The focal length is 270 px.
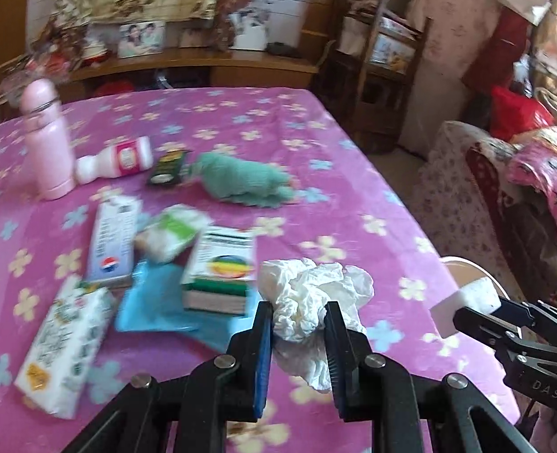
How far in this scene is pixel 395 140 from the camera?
1.45 metres

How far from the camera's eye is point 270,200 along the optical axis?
33.8 cm

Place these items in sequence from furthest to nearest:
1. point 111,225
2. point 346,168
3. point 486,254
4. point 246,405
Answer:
point 486,254, point 346,168, point 111,225, point 246,405

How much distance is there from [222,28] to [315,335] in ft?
4.91

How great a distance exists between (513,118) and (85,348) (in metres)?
1.28

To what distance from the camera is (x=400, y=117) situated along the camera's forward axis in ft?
4.48

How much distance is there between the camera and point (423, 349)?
0.759 ft

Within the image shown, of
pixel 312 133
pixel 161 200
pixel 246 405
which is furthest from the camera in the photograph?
pixel 312 133

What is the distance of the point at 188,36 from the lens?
121.5cm

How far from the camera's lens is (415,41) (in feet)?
3.63

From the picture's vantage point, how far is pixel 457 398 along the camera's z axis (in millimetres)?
50

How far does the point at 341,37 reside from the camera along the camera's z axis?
130.9 centimetres

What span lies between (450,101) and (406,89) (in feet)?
1.04

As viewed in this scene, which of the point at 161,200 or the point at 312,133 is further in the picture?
the point at 312,133

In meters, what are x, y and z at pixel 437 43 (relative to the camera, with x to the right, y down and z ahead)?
(0.907, -1.097, 1.136)

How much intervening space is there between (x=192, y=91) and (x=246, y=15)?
1049mm

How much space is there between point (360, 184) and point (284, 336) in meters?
0.35

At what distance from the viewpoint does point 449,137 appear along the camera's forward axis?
0.79 m

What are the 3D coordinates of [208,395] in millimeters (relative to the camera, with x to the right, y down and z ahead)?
(-19, 44, 60)

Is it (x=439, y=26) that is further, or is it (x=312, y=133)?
(x=439, y=26)

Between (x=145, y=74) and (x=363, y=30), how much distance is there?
1.16 metres

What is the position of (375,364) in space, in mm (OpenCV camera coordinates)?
(29, 41, 71)

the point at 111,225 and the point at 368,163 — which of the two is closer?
the point at 111,225
